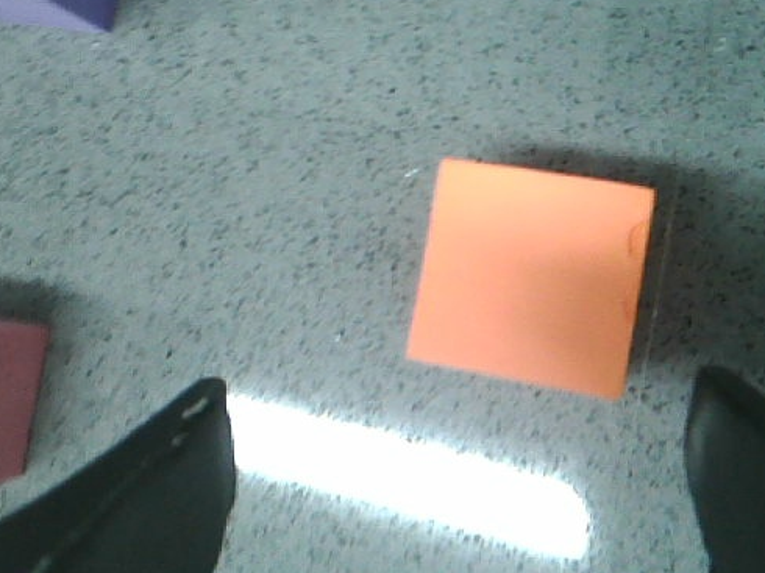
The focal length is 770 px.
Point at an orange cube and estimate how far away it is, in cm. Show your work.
Position in the image: (534, 253)
Edge pixels: (425, 259), (639, 294)
Span in pixels = sqrt((639 - 425)^2 + (294 - 259)^2) = 217 px
Real span: about 6.0 cm
Distance from the camera = focal length * real span / span in pixels = 770 * 6.0 / 217 = 21.3 cm
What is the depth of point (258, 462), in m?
0.282
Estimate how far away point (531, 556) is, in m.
0.264
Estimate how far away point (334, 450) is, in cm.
27.8
